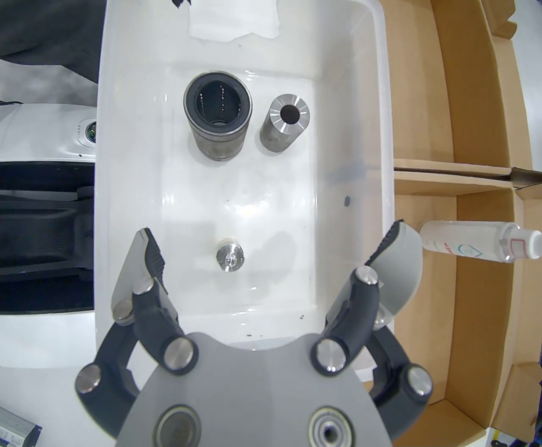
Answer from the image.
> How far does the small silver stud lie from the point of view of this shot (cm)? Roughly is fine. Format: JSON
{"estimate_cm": 17}
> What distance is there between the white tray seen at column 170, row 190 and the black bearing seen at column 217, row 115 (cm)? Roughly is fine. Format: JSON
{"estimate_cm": 9}
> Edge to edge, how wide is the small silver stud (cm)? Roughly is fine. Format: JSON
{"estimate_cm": 2}
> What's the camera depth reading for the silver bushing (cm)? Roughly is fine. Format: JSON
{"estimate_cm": 19}
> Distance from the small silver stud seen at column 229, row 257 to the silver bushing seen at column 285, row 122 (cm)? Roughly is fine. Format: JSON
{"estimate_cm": 13}
